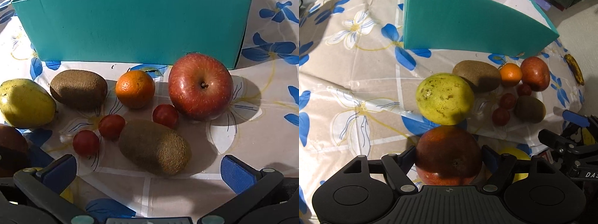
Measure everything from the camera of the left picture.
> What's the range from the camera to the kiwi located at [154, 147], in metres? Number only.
0.19
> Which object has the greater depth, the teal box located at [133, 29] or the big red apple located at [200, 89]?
teal box
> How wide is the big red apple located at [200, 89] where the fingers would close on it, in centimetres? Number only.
6
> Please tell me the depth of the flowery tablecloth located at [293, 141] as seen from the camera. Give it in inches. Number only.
8
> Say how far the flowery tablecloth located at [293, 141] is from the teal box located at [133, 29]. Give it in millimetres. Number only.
221
